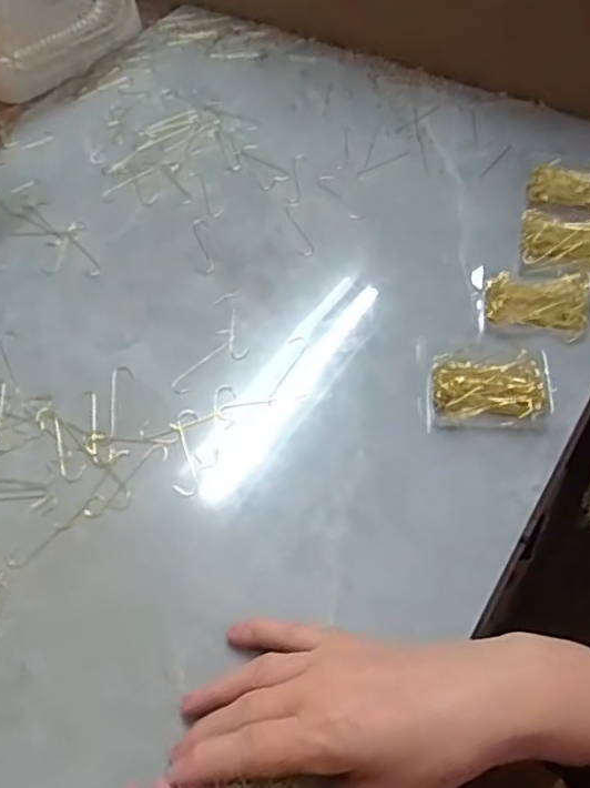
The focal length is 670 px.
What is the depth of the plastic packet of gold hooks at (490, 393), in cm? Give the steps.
Edges: (427, 394), (551, 389)
Actual size ≈ 8.1 cm
Size in the image = √((551 - 427)² + (394 - 389)²) = 124 px
Depth = focal length × actual size / size in the image = 670 × 8.1 / 124 = 43.8 cm
